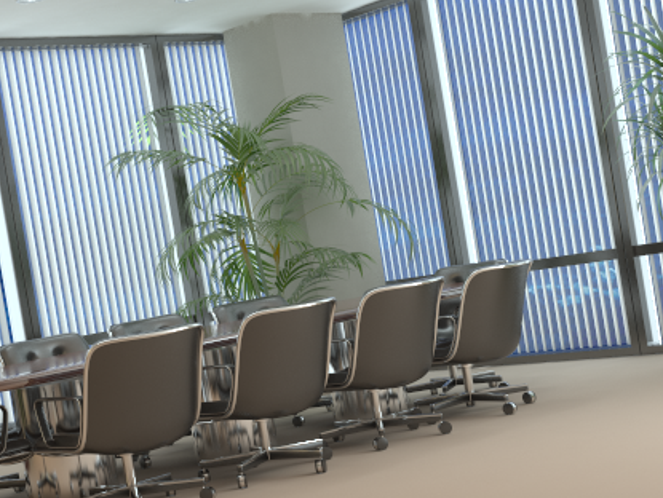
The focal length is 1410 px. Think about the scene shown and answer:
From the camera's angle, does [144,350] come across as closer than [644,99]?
Yes

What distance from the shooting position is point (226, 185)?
1174 centimetres

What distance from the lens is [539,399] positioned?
8622 mm

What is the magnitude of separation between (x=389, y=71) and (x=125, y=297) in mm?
2924

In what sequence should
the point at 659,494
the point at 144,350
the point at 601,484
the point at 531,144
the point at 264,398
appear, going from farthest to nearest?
the point at 531,144 > the point at 264,398 > the point at 144,350 > the point at 601,484 > the point at 659,494

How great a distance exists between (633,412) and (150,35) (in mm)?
5446

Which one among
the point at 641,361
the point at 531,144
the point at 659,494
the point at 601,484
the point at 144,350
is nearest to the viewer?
the point at 659,494

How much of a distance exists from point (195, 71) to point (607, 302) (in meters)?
3.82

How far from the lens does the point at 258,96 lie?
37.8 feet

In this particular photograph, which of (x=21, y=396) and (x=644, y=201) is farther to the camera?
(x=644, y=201)

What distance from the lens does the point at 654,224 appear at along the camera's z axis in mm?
10301

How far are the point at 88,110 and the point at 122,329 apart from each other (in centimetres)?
251

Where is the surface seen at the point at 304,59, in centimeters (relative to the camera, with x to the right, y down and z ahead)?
(-23, -152, 1149)

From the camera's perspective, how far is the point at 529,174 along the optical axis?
11.0 metres

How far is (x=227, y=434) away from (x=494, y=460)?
1.86m

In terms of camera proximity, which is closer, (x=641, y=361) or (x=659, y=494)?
(x=659, y=494)

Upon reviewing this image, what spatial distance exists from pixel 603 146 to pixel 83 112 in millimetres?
3872

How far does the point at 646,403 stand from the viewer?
777 centimetres

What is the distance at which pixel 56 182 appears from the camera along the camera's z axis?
10544 millimetres

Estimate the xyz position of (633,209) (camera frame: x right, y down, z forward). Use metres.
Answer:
(2.12, -0.27, 10.33)

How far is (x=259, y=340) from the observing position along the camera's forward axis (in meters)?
6.83

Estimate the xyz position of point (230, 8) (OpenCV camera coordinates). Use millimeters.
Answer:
(-772, -1822, 10781)

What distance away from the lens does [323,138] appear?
11543 millimetres
